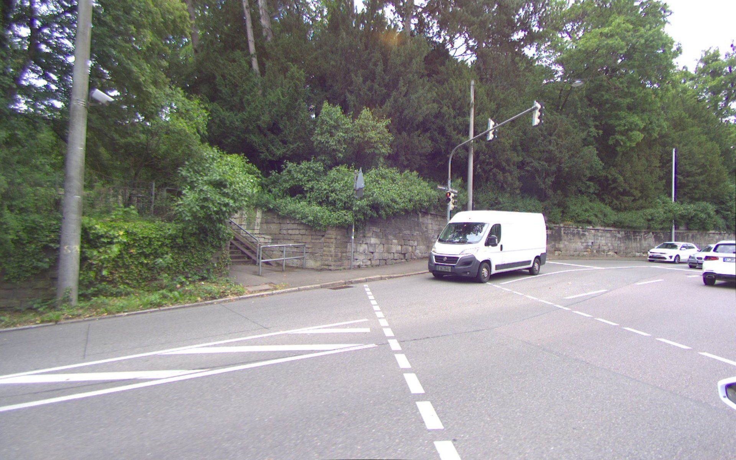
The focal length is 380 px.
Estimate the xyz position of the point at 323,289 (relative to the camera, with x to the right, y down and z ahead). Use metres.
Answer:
(-1.32, 1.52, 10.54)

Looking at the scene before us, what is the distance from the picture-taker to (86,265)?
8.88 m

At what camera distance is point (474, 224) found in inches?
589

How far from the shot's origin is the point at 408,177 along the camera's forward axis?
17.8 metres

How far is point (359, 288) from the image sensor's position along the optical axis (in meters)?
10.7

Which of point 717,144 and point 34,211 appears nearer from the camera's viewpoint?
point 34,211

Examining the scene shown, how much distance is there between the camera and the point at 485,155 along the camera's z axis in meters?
23.2

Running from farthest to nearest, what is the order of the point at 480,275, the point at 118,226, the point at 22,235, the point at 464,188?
the point at 464,188 → the point at 480,275 → the point at 118,226 → the point at 22,235

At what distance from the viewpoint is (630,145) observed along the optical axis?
31334mm

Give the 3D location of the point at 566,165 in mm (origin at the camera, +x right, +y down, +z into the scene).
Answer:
(13575, -4521, 26131)

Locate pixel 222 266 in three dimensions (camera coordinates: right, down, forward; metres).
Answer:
(-4.31, 0.95, 10.94)

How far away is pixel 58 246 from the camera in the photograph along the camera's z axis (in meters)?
8.10

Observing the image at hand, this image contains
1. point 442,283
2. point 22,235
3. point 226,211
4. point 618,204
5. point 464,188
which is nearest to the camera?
point 22,235

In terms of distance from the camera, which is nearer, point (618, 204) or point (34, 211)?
point (34, 211)

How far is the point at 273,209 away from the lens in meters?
15.2

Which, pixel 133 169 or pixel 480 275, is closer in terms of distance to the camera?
pixel 133 169

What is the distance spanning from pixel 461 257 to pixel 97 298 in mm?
10296

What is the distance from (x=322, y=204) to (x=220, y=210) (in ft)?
14.8

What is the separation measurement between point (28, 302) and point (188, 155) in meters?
5.02

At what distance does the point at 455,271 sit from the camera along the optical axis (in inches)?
571

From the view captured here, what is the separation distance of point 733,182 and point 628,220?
1630cm

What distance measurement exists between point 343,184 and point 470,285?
6.14m

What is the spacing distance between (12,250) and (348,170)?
10.1 m
